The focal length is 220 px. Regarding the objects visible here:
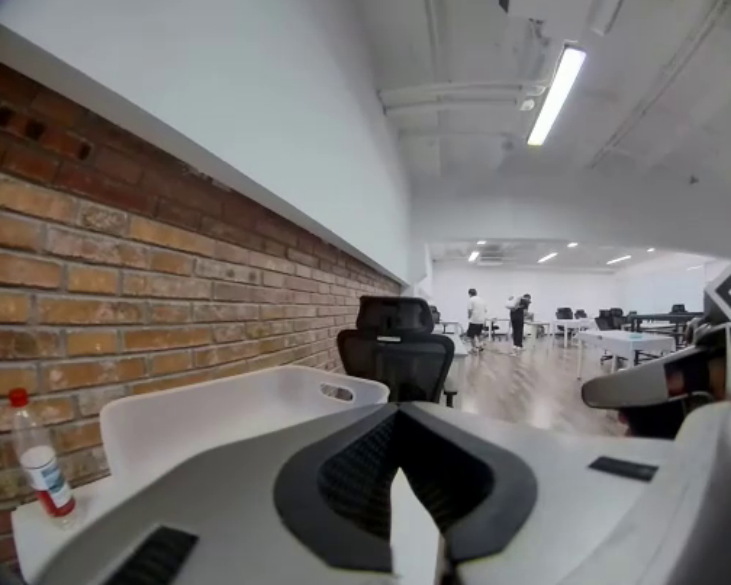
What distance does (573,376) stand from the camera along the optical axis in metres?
2.361

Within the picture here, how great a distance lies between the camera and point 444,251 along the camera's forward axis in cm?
458.7

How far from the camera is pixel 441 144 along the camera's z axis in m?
2.188

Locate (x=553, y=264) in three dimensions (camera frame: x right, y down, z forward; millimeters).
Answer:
(4235, -644, 3943)

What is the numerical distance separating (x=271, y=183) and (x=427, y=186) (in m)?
2.813

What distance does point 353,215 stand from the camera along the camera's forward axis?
110.5 centimetres

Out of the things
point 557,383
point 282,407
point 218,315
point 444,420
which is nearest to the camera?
point 444,420

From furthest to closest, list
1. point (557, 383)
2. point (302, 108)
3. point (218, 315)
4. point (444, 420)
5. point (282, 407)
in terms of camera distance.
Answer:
1. point (557, 383)
2. point (302, 108)
3. point (218, 315)
4. point (282, 407)
5. point (444, 420)

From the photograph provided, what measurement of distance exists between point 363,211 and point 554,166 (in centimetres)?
302.0

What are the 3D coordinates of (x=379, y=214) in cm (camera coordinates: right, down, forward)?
(9.5, -57.0, 153.8)

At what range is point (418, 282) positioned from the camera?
2895 millimetres

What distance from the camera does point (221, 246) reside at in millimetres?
564

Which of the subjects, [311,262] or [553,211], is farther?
[553,211]

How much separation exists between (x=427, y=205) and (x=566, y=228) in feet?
6.503

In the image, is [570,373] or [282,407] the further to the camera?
[570,373]

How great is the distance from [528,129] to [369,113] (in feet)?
5.767

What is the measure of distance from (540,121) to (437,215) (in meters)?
1.693

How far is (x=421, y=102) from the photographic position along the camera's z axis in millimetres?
1420

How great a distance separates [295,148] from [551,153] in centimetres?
314.4

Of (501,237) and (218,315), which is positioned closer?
(218,315)

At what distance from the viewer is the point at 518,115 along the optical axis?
4.821 feet

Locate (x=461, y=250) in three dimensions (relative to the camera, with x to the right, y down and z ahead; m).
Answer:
(2.093, -0.930, 4.460)

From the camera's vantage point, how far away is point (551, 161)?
2.074 metres
